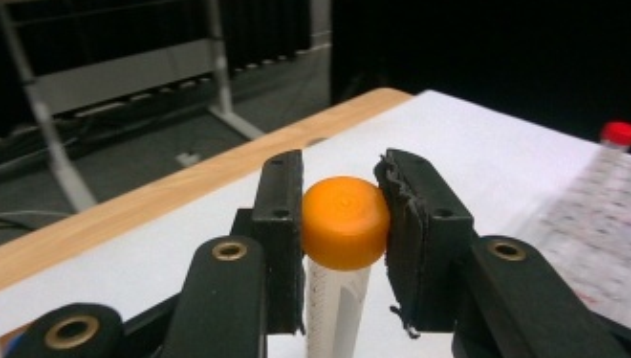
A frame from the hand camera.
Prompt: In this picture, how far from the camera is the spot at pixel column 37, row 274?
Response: 380 millimetres.

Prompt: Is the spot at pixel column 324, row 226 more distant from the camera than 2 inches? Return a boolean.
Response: True

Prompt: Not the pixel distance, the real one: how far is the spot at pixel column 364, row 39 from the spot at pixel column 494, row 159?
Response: 1050 millimetres.

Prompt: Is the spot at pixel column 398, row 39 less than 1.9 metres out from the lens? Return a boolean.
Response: True

